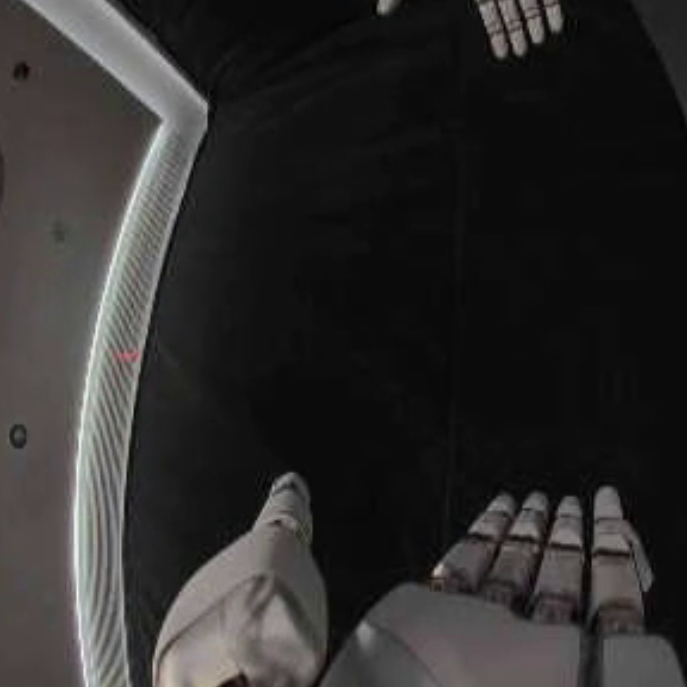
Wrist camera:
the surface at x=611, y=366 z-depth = 15.8 in.
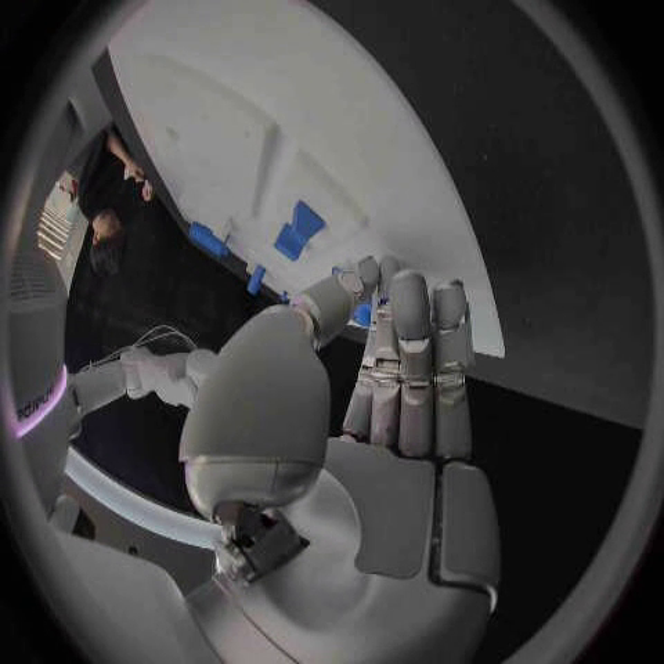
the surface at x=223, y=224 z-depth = 7.7 in.
